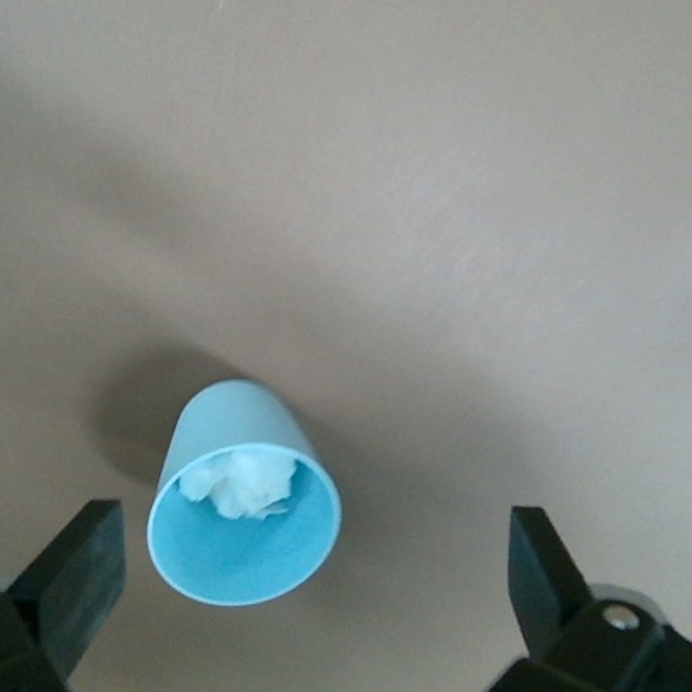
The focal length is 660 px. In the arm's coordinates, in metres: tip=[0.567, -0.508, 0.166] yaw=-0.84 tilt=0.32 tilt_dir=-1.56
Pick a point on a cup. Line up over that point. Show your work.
Cup: at (220, 560)
Going straight down, the gripper lands at: (255, 327)
Offset right in the image ≈ -0.026 m
Offset up in the image ≈ -0.083 m
Image right, in the arm's axes = (cos(yaw), sin(yaw)) = (cos(-0.84), sin(-0.84)) = (0.667, -0.745)
Image up, in the arm's axes = (-sin(yaw), cos(yaw)) = (0.745, 0.667)
Move = offset right × image right + offset up × image up = -0.026 × (0.667, -0.745) + (-0.083) × (0.745, 0.667) = (-0.079, -0.036) m
New position = tip + move = (0.567, -0.508) + (-0.079, -0.036) = (0.488, -0.544) m
Distance to move = √((-0.079)² + (-0.036)²) = 0.087 m
Lined up to begin with (within 0.02 m)? 0.087 ≥ 0.02, so no
